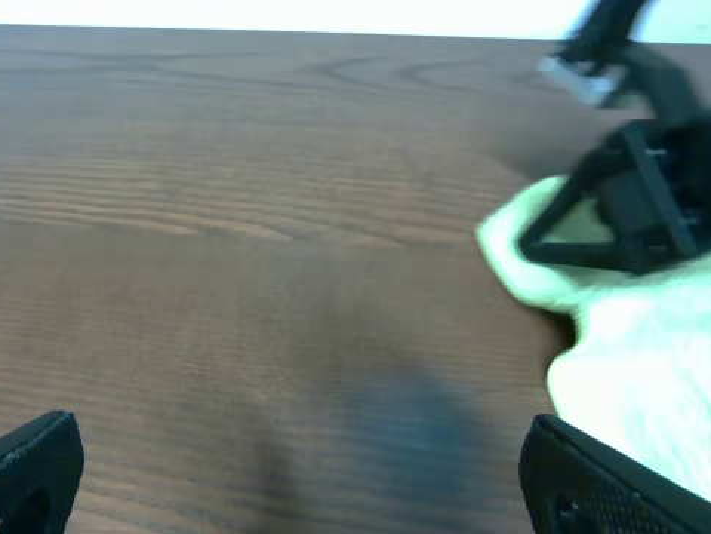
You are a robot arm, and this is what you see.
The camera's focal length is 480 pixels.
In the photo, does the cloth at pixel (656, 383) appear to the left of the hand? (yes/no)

No.

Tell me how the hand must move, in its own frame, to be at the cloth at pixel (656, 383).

Right: 0.176 m / down: 0.081 m / forward: 0.114 m.

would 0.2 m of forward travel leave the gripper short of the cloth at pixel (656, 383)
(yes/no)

No.

